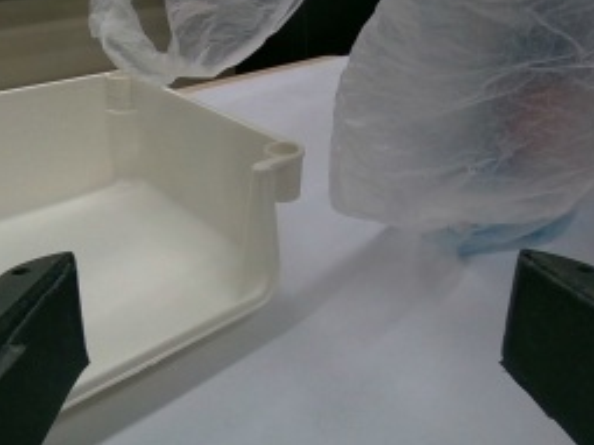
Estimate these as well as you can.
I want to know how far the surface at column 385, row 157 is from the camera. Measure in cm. 19.0 centimetres
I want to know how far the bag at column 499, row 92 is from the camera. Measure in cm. 16.8 centimetres
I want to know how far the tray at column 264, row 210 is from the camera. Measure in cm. 22.7 centimetres
